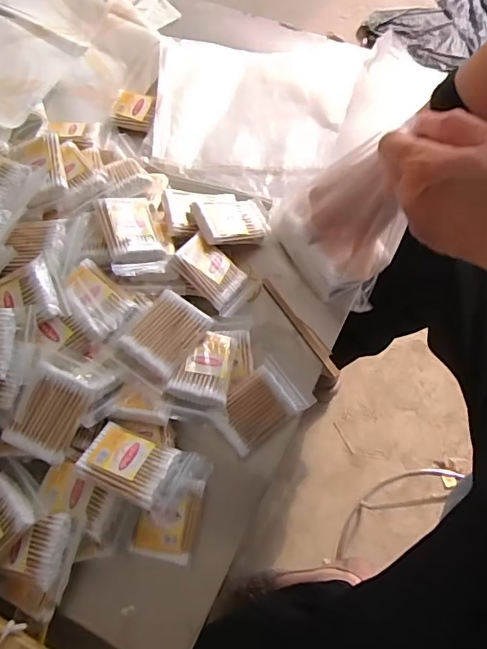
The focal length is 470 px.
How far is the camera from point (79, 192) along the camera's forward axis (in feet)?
1.586

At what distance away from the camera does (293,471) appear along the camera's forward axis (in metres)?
0.856

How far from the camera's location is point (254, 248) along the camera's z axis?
0.532m

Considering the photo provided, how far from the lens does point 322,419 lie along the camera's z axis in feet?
2.932

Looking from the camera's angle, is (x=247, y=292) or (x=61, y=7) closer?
(x=247, y=292)

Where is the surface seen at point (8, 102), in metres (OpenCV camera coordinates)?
(-0.289, -0.272, 0.583)

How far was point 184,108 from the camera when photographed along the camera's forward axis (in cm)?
58.6

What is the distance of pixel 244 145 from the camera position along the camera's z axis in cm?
57.5

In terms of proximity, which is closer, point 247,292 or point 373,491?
point 247,292

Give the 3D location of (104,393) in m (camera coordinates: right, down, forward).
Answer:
(-0.125, 0.062, 0.427)

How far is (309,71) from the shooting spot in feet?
2.000

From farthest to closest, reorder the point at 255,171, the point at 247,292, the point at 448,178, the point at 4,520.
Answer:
the point at 255,171
the point at 247,292
the point at 4,520
the point at 448,178

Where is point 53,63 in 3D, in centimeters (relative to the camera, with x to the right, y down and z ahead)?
(-24.7, -34.0, 61.8)

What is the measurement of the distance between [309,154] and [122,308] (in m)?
0.297

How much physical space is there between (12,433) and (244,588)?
20.69 inches

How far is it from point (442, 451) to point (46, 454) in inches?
28.04

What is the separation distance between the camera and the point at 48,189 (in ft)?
1.552

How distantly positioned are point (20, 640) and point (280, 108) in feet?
1.988

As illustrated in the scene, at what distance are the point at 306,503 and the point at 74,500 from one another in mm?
528

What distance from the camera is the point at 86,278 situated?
446mm

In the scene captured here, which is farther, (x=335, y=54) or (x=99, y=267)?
(x=335, y=54)

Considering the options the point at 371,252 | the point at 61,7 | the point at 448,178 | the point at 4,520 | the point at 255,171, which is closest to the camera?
the point at 448,178

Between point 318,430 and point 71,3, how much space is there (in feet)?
2.549
